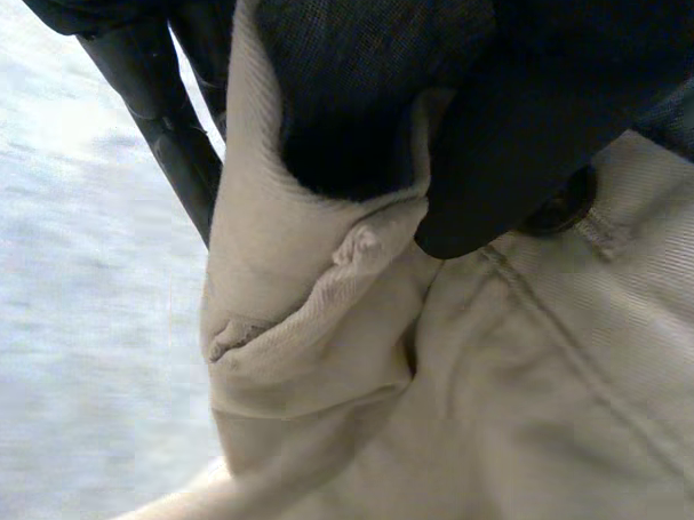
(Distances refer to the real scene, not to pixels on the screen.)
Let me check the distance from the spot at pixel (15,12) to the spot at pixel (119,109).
17.7 cm
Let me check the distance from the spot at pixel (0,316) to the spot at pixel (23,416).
11.4 cm
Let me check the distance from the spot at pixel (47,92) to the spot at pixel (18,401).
41.3 cm
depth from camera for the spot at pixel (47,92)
62.3 cm
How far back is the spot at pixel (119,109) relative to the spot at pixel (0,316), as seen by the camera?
17.5 cm
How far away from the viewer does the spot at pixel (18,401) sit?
48.8 cm
